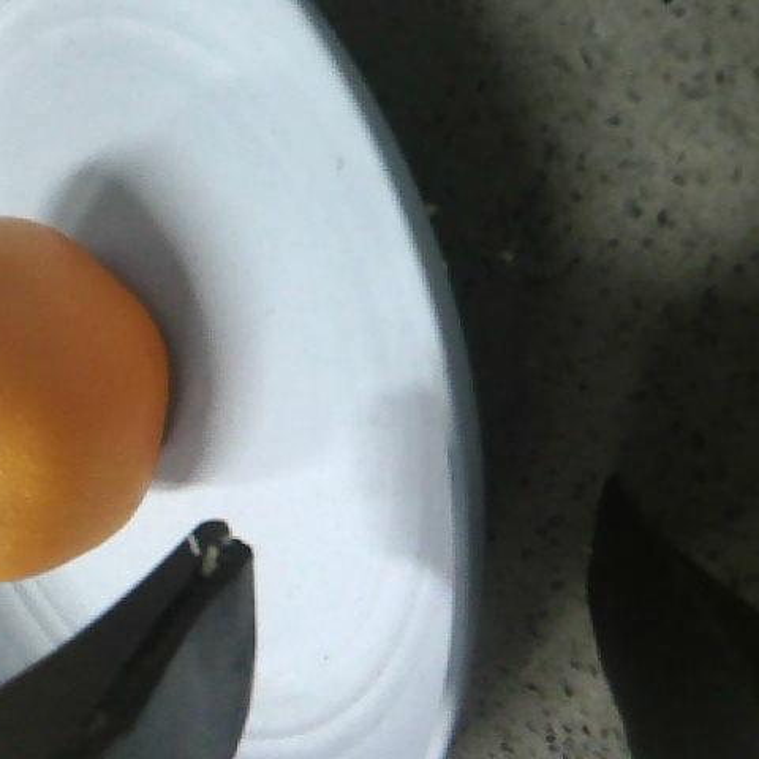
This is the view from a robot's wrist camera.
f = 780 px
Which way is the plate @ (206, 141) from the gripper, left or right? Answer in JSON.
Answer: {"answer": "left"}
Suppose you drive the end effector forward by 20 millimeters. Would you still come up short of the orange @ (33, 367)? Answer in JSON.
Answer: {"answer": true}
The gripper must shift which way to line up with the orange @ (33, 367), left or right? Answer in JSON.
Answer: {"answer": "left"}
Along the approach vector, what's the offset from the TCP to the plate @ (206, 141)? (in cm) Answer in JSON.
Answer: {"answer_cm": 6.4}
